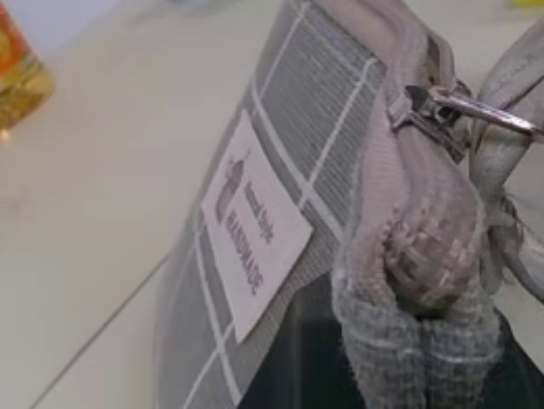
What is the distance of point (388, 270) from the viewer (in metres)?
0.066

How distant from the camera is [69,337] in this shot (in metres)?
0.287

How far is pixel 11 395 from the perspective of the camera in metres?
0.271

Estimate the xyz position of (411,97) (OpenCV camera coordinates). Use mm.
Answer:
(15, -11, 88)

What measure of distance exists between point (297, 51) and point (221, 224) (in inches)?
1.43

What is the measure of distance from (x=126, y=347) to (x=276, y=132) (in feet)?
0.451

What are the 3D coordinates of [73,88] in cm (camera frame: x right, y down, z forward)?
(-13.7, -8.0, 58.0)

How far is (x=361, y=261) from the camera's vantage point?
6.7 cm

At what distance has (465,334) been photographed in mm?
66

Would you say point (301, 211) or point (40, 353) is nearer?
point (301, 211)

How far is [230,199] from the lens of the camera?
6.37 inches

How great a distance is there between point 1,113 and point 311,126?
46.7 cm

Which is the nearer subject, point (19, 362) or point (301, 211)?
point (301, 211)

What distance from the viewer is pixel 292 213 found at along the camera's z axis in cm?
13.1

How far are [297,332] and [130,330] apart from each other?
0.208 metres

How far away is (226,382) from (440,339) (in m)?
0.076

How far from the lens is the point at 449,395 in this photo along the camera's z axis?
0.210 feet

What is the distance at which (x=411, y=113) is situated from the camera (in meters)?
0.085

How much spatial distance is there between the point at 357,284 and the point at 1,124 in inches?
21.00

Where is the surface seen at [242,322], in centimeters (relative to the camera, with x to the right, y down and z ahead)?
(-0.5, 2.0, 13.7)
